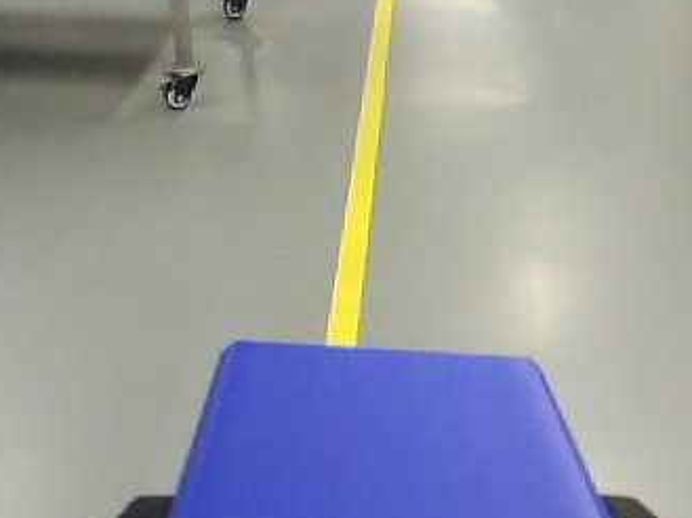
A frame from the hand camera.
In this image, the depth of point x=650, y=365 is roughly 1.77 m.
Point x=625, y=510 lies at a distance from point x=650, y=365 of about 1.74 m.
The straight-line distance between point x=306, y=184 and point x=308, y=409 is 2.25 m.
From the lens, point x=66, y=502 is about 1.51 m away.
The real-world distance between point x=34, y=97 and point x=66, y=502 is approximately 1.57 m.
